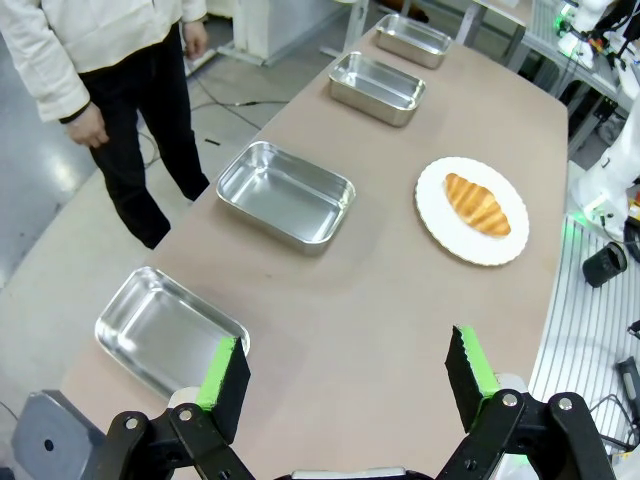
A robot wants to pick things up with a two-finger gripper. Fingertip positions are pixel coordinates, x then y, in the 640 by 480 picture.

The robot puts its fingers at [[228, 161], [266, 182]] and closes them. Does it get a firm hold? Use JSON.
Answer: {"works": true}

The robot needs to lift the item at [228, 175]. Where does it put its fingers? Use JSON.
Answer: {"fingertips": [[250, 242], [264, 213]]}

